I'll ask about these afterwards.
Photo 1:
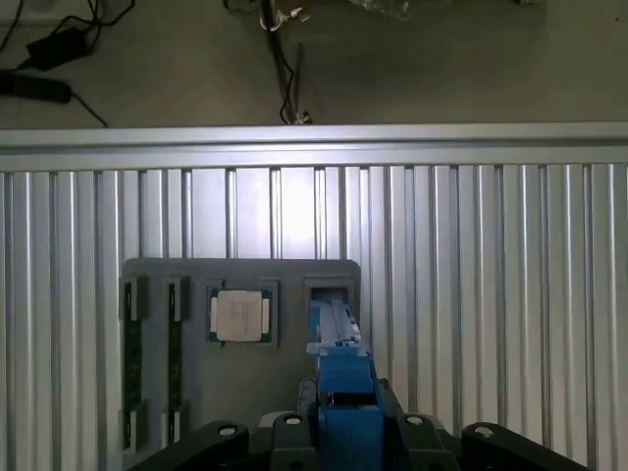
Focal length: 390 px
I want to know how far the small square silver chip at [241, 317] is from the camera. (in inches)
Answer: That's 12.5 inches.
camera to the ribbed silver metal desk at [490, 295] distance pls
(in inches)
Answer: Approximately 13.4 inches.
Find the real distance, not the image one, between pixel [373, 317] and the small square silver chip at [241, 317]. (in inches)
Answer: Straight line: 4.5 inches.
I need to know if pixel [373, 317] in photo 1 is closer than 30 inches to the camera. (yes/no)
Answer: Yes.
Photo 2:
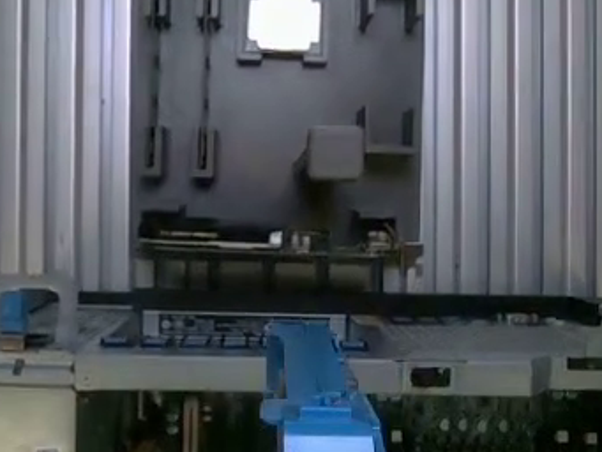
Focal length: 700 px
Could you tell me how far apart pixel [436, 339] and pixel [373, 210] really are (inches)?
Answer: Straight line: 5.0 inches.
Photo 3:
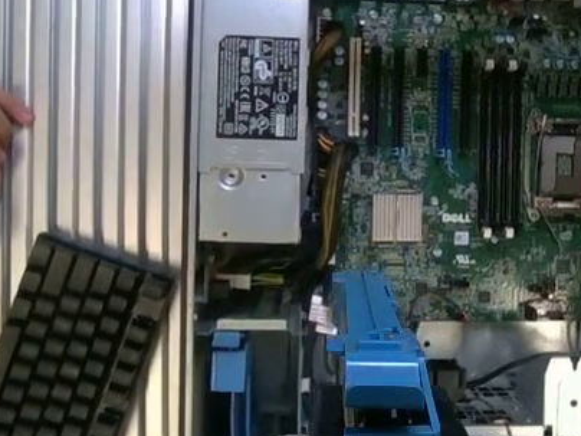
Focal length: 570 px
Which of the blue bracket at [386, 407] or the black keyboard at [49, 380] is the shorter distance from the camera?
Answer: It's the blue bracket.
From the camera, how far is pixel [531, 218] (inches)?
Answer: I'd say 19.6 inches.
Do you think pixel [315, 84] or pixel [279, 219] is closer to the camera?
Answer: Closer: pixel [279, 219]
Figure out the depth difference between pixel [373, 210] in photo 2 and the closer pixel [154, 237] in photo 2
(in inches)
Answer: 2.9 inches behind.
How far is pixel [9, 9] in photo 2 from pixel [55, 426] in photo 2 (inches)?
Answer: roughly 12.4 inches
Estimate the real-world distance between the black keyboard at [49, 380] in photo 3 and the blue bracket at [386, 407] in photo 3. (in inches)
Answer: I'd say 17.8 inches.
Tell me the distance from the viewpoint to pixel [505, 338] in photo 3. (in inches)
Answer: Roughly 20.5 inches.
